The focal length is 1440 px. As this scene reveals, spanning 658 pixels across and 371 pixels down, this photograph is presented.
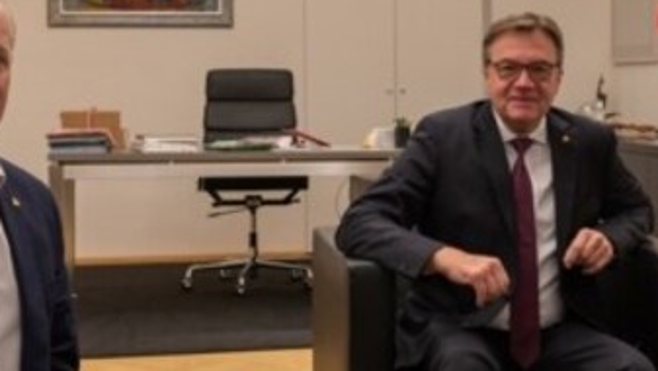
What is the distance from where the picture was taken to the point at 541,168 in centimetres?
323

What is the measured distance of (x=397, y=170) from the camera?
3.23 m

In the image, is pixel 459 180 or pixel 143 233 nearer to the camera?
pixel 459 180

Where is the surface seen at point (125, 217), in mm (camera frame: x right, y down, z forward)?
(-1140, 183, 8377)

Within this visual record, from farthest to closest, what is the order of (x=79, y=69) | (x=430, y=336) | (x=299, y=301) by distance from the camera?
1. (x=79, y=69)
2. (x=299, y=301)
3. (x=430, y=336)

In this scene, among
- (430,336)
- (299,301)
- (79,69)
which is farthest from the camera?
(79,69)

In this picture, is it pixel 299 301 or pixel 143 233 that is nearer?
pixel 299 301

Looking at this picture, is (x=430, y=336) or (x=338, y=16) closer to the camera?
(x=430, y=336)

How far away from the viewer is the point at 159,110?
8.31m

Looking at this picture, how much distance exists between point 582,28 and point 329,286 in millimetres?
5608

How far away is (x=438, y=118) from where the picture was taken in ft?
10.7

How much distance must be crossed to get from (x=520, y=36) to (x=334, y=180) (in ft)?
17.3

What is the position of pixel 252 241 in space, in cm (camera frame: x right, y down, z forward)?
(-38, 28, 734)

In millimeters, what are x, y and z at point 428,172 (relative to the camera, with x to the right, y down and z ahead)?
(221, -28, 3206)

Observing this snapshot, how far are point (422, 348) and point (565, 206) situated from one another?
18.8 inches

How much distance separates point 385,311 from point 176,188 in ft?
18.1

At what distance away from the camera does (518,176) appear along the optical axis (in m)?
3.16

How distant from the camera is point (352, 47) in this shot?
8.39 m

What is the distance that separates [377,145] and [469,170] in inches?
139

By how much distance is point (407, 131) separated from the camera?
6609 millimetres

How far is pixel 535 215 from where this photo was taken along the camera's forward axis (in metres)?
3.18

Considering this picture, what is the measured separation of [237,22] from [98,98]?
878 mm

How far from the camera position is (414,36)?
8421mm
